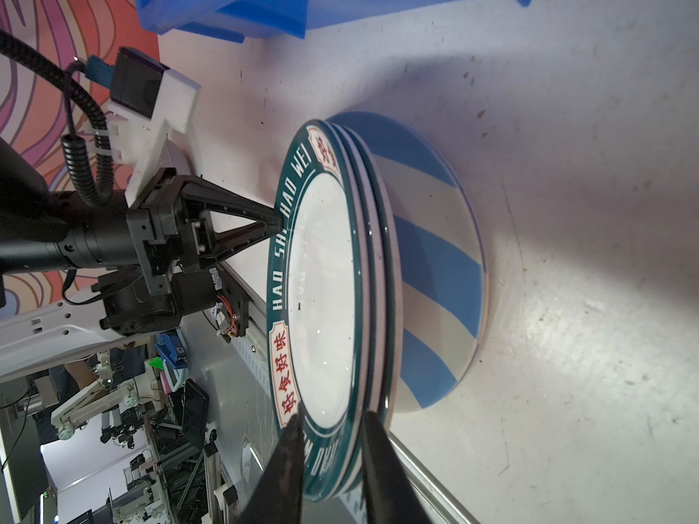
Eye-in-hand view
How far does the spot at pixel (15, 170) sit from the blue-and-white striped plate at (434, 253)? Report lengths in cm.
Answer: around 25.1 centimetres
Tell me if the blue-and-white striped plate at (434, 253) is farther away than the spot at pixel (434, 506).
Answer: no
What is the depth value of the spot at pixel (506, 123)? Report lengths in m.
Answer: around 0.138 metres
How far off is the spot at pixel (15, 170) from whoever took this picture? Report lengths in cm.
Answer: around 16.3 centimetres
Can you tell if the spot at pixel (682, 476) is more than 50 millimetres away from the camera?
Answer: yes
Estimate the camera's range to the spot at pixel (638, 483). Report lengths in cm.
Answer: around 13.2 centimetres
